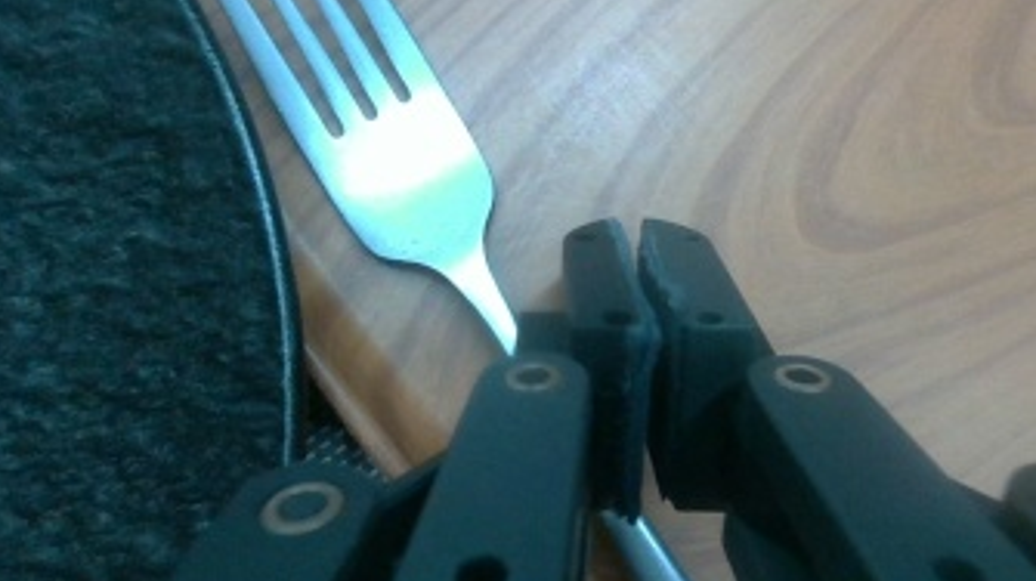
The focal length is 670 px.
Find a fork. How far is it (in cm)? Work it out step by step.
Location: (400, 165)
Opposite edges: (325, 183), (453, 108)
Apparent size = sqrt((453 - 325)^2 + (183 - 108)^2) = 148 px
Actual size ≈ 2.3 cm
Depth = focal length * actual size / apparent size = 670 * 2.3 / 148 = 10.4 cm
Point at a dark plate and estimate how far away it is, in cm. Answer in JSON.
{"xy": [112, 316], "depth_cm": 8.3}
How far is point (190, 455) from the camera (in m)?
0.082
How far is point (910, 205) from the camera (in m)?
0.124
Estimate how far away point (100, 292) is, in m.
0.083
